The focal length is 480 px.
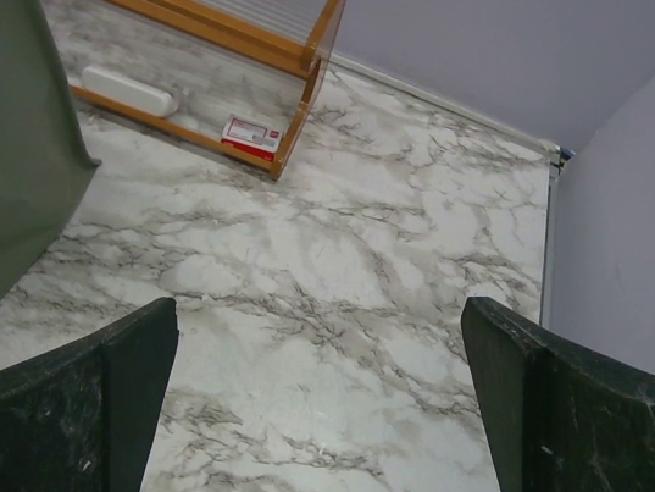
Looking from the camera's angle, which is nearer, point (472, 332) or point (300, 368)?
point (472, 332)

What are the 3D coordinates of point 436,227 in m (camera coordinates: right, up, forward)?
(0.138, 0.023, 0.608)

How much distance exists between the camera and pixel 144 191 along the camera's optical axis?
542 millimetres

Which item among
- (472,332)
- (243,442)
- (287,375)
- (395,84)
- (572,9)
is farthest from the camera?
(395,84)

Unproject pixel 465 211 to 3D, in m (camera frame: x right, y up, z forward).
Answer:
(0.183, 0.045, 0.630)

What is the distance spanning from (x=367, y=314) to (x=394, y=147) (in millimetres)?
250

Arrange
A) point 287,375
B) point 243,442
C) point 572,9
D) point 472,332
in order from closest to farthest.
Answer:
point 472,332
point 243,442
point 287,375
point 572,9

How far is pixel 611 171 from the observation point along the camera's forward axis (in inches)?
24.52

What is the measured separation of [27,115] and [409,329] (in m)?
0.41

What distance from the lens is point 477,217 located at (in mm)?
631

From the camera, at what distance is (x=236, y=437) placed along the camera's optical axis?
44.6 centimetres

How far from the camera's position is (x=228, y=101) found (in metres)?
0.63

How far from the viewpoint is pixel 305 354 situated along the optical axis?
49.6 centimetres

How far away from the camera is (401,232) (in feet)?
1.94

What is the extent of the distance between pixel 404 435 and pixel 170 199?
1.171 ft

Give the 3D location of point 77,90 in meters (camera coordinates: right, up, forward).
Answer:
(-0.289, 0.179, 0.559)

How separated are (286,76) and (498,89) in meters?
0.31

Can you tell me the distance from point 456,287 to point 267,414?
26.5cm

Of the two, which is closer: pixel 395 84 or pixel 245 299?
pixel 245 299

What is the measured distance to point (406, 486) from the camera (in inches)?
18.00

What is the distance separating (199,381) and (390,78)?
506mm

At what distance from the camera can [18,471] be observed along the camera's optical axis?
0.08 meters

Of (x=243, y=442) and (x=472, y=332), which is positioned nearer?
(x=472, y=332)
